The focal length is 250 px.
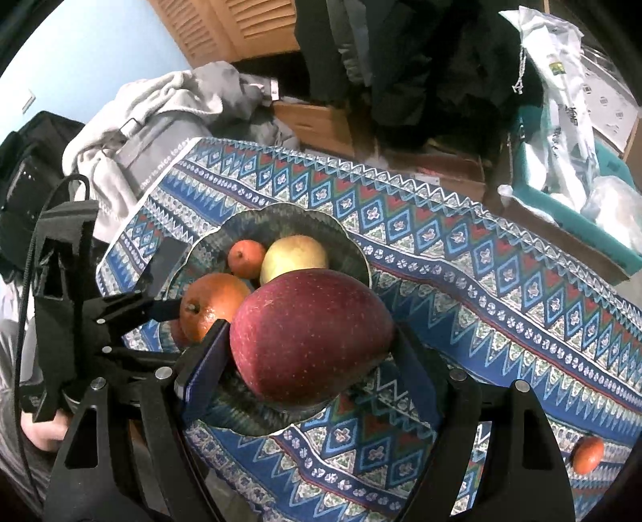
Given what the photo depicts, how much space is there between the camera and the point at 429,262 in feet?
0.72

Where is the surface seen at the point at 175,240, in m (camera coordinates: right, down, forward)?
(-0.227, -0.032, 0.370)

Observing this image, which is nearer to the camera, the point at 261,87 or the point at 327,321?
the point at 327,321

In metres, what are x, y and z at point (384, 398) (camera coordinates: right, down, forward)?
(0.061, 0.113, 0.174)

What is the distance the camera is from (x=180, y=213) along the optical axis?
1.305 feet

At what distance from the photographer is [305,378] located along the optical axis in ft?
0.28

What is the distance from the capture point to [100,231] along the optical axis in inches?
16.24

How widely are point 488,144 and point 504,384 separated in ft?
1.83

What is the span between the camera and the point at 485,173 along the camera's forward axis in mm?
476

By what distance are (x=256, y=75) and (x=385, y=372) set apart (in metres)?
0.98

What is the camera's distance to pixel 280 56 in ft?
2.23

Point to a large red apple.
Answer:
(309, 337)

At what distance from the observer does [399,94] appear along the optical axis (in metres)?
0.35

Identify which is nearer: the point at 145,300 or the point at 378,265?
the point at 145,300

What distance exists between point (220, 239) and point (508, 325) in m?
0.34

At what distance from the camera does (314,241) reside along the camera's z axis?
23.3 cm

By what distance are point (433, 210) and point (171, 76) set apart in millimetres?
623

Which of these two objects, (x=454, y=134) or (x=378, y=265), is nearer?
(x=378, y=265)
